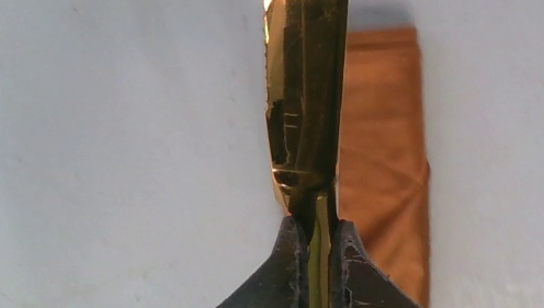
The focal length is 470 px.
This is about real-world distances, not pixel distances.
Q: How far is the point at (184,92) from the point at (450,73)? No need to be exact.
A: 17 centimeters
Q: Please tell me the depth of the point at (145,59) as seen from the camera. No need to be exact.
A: 32 centimeters
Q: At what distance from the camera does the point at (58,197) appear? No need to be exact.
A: 36 centimeters
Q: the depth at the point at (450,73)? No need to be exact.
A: 26 centimeters
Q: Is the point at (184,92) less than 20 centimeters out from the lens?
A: No
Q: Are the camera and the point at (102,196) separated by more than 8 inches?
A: Yes
